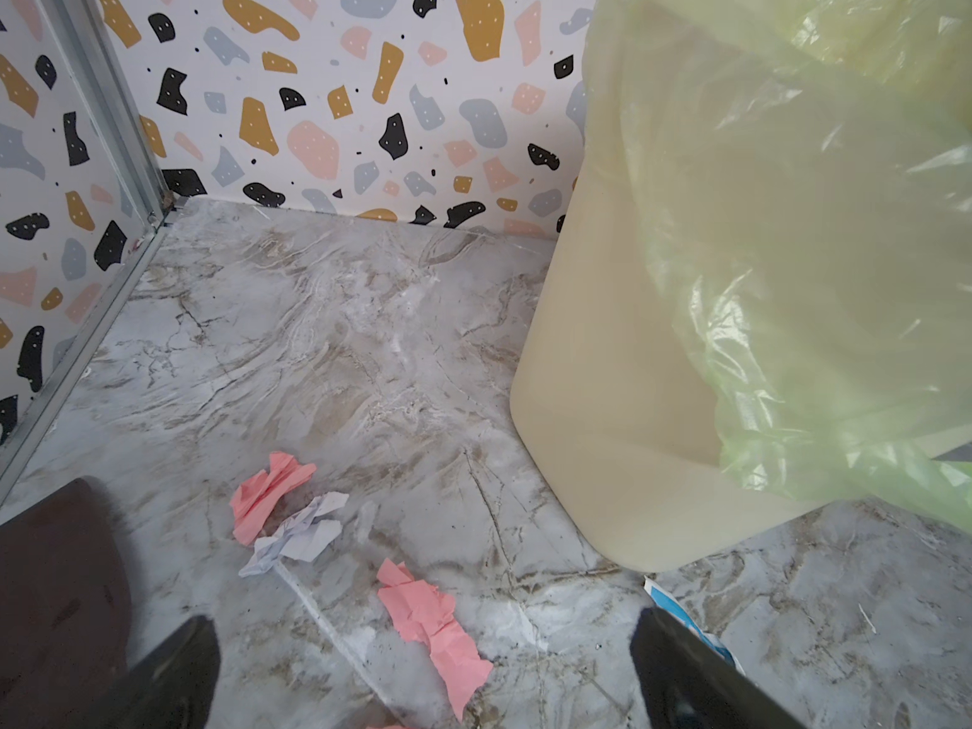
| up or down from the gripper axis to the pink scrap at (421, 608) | down |
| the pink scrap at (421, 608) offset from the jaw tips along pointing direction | 0.120 m |
